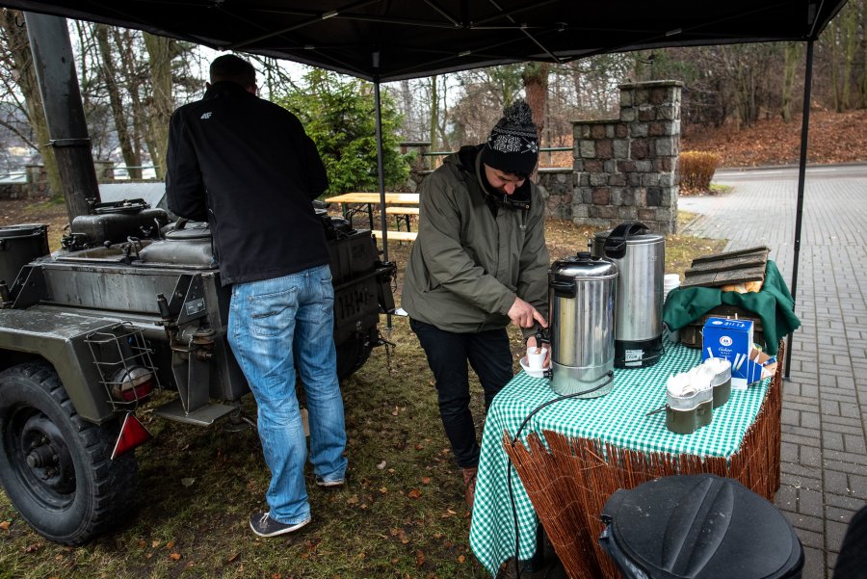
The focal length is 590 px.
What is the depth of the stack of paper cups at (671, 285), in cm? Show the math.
Edges: (665, 273), (665, 299)
Physical size: about 11.2 cm
Size in pixels = 299 - 273 = 26 px
Distance = focal length * physical size / size in pixels = 590 * 11.2 / 26 = 254.2 cm
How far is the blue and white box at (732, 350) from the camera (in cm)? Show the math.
Edges: (736, 319), (736, 388)
Physical size: about 23.7 cm
Size in pixels = 388 - 319 = 69 px
Distance = focal length * physical size / size in pixels = 590 * 23.7 / 69 = 202.7 cm
